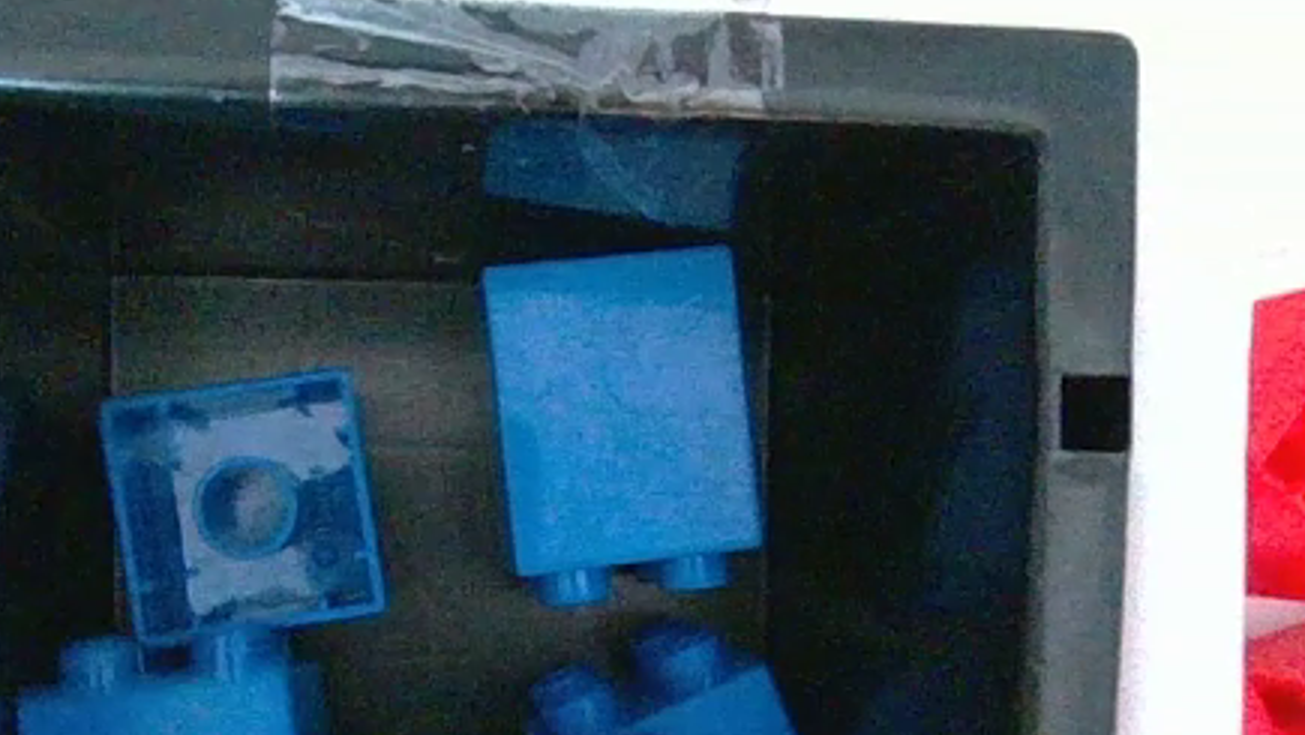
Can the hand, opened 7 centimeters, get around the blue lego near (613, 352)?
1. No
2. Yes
2
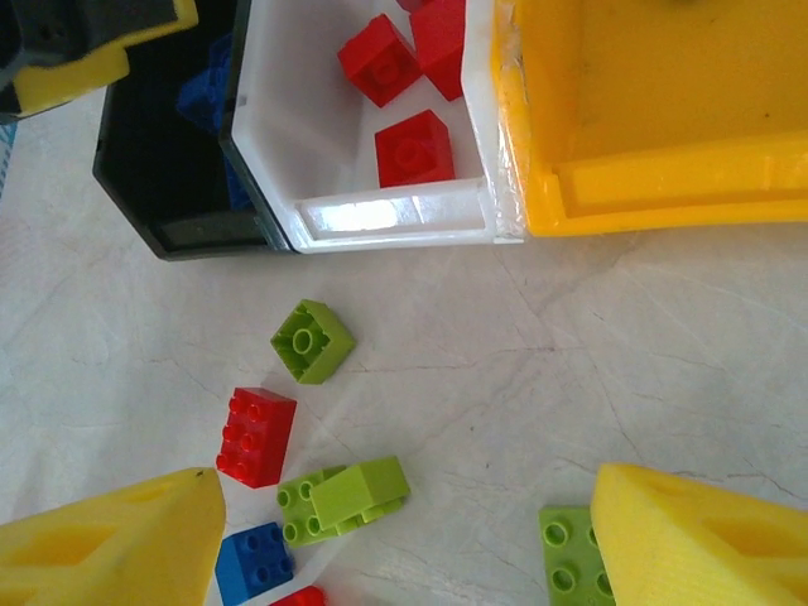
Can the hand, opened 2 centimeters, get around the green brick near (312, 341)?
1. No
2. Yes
1
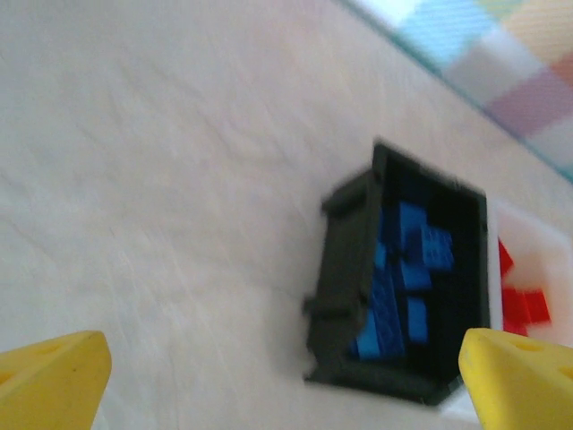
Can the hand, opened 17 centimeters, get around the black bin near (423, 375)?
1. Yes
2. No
1
